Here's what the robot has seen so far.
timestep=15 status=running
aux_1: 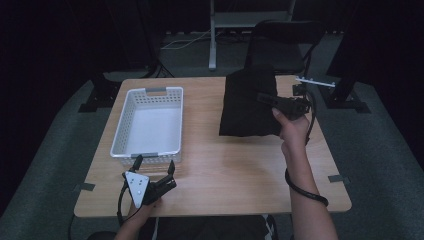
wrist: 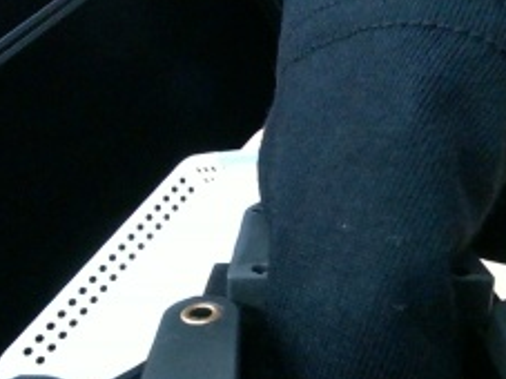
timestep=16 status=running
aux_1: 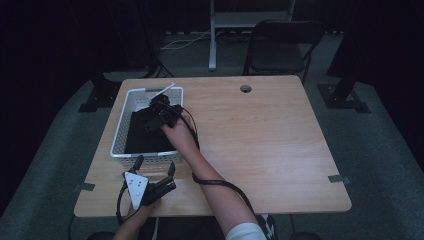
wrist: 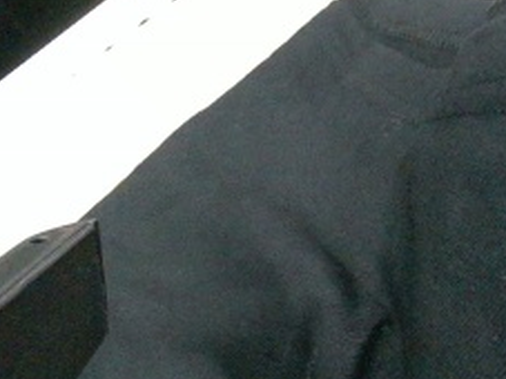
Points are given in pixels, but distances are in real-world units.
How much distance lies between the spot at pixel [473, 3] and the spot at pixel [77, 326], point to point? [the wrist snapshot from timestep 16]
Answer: They're about 0.18m apart.
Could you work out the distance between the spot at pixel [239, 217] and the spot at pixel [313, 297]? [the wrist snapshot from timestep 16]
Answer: approx 0.04m
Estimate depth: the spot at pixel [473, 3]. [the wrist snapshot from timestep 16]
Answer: The camera is 0.18m from the spot at pixel [473, 3].
